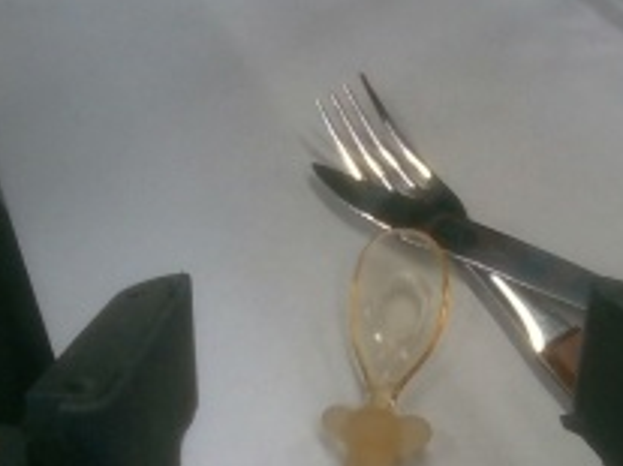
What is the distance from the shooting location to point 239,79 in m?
0.254

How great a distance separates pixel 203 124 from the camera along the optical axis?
24.4 centimetres

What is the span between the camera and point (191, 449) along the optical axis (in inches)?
6.81

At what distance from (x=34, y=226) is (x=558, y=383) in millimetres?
175

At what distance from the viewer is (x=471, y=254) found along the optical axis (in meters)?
0.187

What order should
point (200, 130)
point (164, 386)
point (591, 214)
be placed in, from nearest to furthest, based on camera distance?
1. point (164, 386)
2. point (591, 214)
3. point (200, 130)

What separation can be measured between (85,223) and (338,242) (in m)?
0.088

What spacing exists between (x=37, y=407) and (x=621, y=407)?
7.2cm

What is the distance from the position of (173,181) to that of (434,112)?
0.308 ft

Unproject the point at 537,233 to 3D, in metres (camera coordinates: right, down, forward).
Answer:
(0.068, 0.000, 0.195)

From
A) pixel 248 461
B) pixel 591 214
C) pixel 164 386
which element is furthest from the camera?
pixel 591 214

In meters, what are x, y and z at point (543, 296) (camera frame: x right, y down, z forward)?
(0.064, 0.017, 0.177)

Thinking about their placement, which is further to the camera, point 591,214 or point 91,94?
point 91,94

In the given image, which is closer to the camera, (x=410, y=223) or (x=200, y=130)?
(x=410, y=223)

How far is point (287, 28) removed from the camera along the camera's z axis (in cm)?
26.8

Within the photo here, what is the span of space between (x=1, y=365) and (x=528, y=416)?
20.3 cm

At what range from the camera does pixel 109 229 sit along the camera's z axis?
0.727 ft

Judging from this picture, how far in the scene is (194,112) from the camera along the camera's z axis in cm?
24.8

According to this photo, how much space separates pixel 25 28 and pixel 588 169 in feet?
0.788

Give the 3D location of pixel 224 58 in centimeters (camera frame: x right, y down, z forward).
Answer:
(-3.4, -6.8, 26.3)

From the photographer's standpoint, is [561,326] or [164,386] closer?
[164,386]

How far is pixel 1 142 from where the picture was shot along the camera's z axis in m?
0.255

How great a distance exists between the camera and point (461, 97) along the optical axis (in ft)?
0.759
